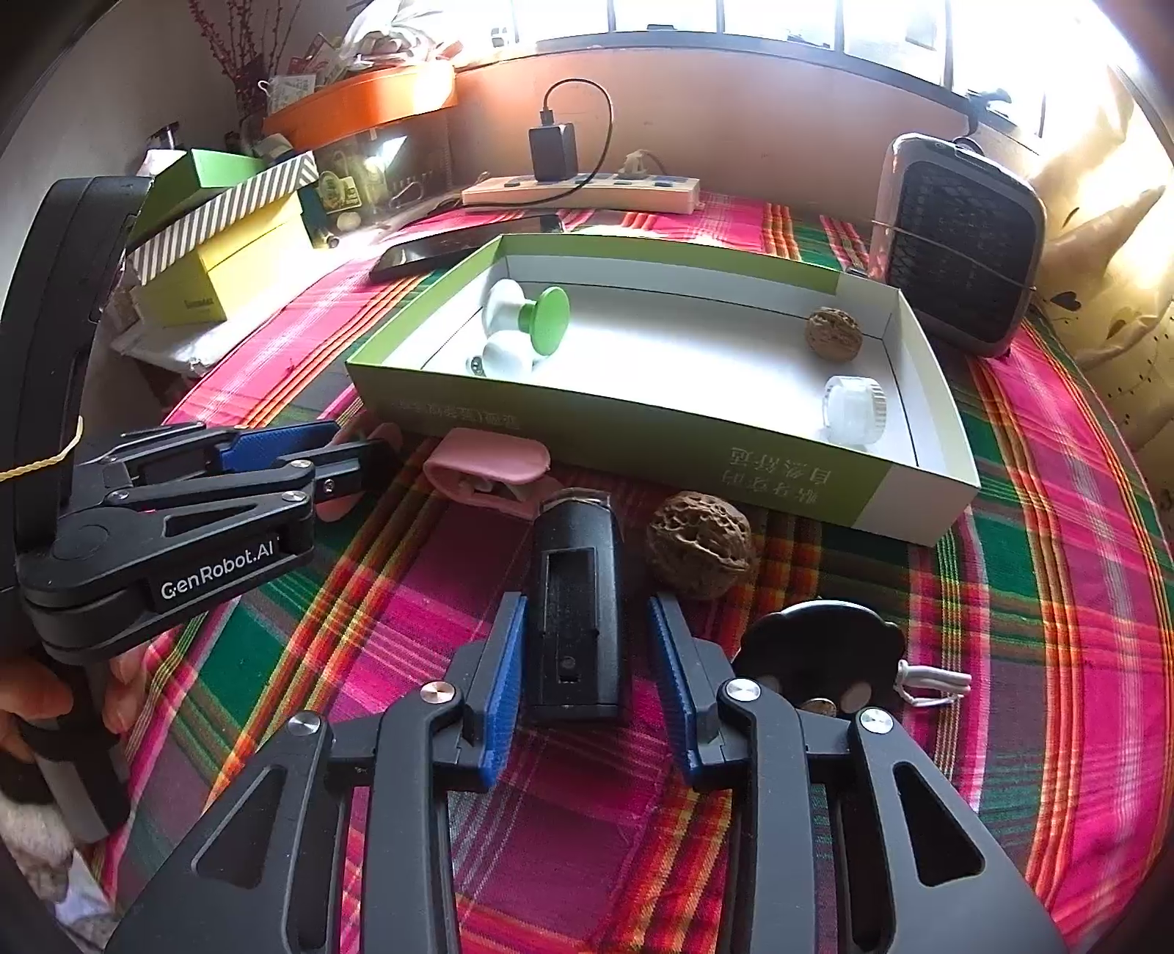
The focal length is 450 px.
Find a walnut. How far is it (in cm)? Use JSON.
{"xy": [698, 541], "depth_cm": 11.5}
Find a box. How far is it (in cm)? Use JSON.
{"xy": [682, 376], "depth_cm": 19.3}
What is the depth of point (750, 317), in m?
0.22
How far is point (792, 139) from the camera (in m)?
0.36
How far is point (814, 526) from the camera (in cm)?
14.1
